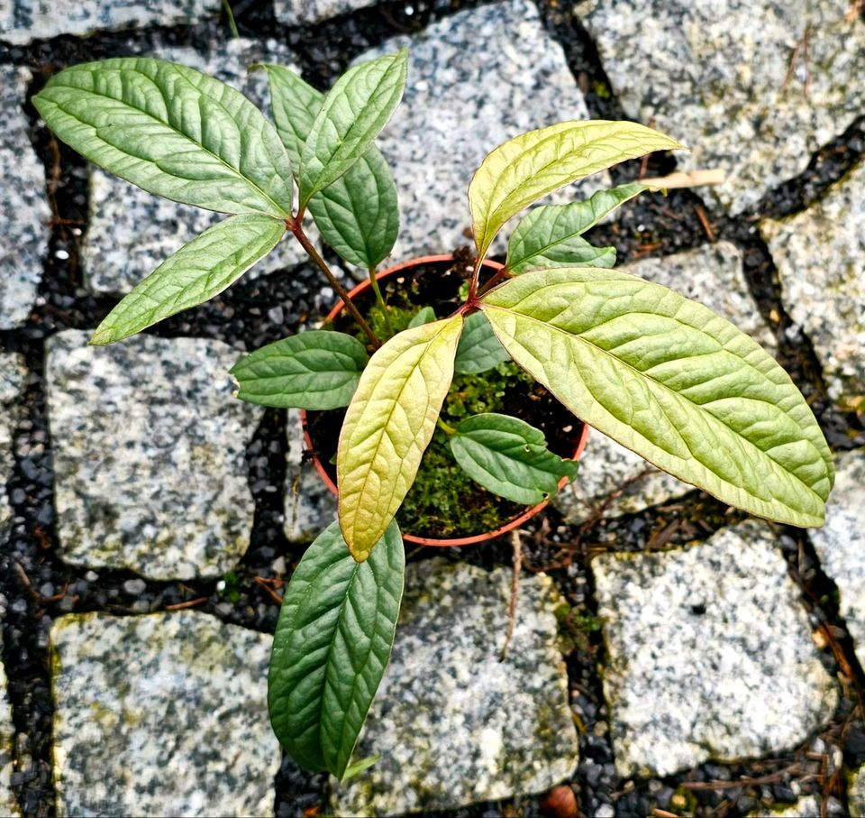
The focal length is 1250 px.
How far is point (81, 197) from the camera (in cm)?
58.4
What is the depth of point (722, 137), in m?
0.609
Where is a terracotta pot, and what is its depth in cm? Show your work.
Position in the image: (411, 537)
Edges: (376, 277), (484, 539)
Size in the image = sqrt((484 - 376)^2 + (539 - 277)^2) = 283 px
Physical size: about 12.0 cm
Distance = focal length * physical size / size in the image = 1250 * 12.0 / 283 = 53.0 cm
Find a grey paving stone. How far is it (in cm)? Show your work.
Position in the image: (623, 464)
Edges: (583, 520), (732, 244)
Size in the image = sqrt((732 - 583)^2 + (520 - 244)^2) = 314 px
Physical size: about 14.8 cm
Distance = focal length * physical size / size in the image = 1250 * 14.8 / 314 = 58.9 cm
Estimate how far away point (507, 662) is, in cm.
56.4
